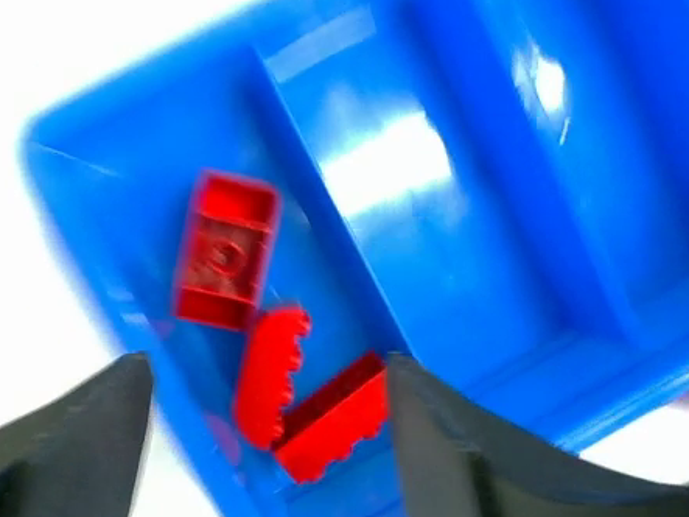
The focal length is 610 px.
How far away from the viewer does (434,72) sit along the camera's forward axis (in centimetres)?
29.4

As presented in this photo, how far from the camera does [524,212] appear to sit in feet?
0.97

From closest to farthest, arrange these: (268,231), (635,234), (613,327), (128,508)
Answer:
(128,508), (268,231), (613,327), (635,234)

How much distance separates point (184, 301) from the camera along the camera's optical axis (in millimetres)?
249

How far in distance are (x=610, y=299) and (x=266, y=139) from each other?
16.4cm

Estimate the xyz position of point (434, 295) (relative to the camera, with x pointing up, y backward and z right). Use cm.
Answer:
(-1.8, -30.1, 4.3)

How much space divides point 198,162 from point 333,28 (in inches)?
3.40

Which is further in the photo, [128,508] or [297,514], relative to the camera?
[297,514]

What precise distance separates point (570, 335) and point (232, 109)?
19.3cm

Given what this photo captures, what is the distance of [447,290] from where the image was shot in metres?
0.30

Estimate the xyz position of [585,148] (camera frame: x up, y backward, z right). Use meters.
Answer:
(0.053, -0.309, 0.117)

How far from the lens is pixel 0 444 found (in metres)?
0.08

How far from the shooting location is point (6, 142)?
0.864 ft

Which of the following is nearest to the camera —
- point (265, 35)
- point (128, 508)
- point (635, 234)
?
point (128, 508)

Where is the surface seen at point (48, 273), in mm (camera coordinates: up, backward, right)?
(-7, -270, -136)

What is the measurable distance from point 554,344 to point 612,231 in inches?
2.54

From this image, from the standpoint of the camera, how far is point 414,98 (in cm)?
29.3

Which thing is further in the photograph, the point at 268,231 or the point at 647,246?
the point at 647,246

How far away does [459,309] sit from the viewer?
0.30 m

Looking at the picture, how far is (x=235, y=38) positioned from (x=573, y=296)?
7.45 inches

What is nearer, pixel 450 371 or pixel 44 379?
pixel 44 379

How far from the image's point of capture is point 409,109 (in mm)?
293

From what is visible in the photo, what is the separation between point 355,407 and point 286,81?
0.15 m
